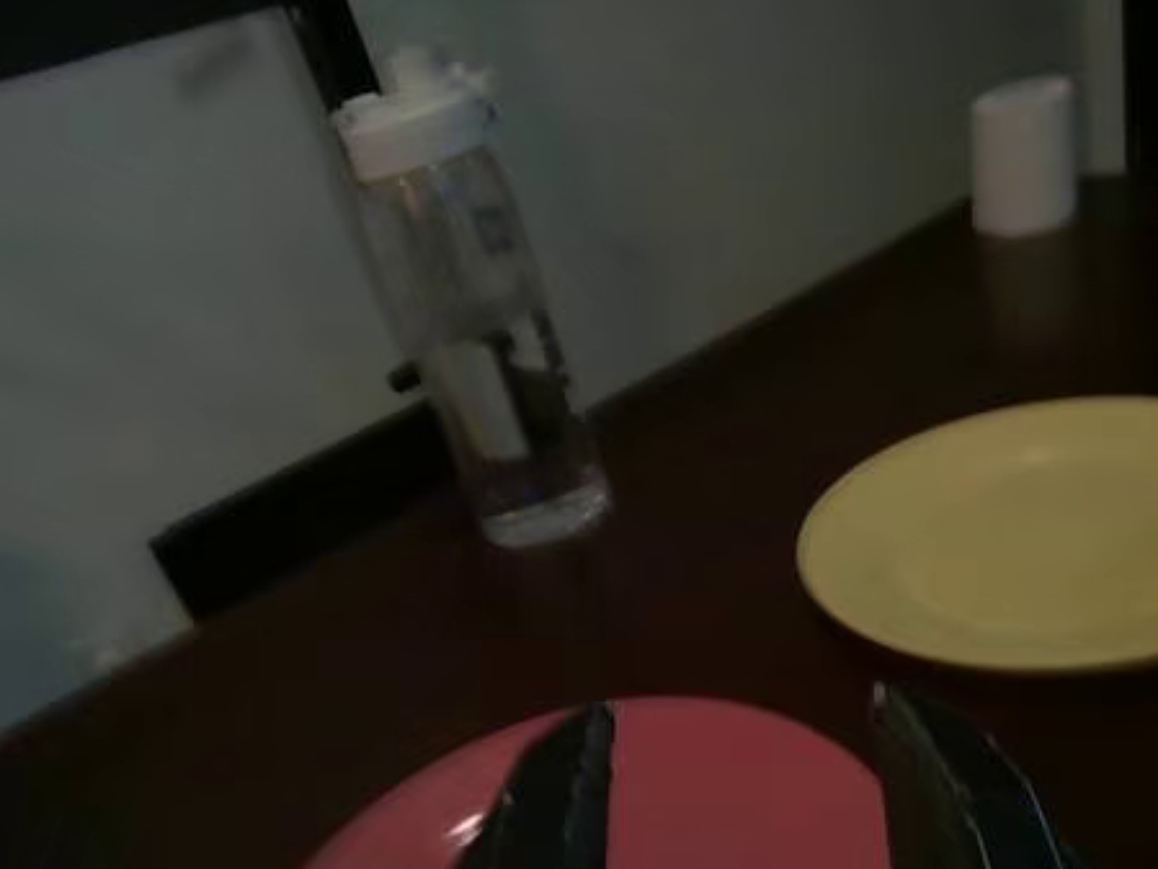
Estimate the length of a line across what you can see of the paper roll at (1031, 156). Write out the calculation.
Physical size ~ 7.1 cm
Opposite edges: (973, 156), (1074, 156)
Apparent size = 1074 - 973 = 101 px
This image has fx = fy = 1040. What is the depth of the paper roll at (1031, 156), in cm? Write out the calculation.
Depth = focal length * physical size / apparent size = 1040 * 7.1 / 101 = 73.1 cm
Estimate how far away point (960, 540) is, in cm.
43.8
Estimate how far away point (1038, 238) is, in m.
0.77
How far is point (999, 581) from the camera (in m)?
0.41
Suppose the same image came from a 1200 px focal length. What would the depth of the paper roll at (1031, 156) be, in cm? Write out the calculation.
Depth = focal length * physical size / apparent size = 1200 * 7.1 / 101 = 84.4 cm
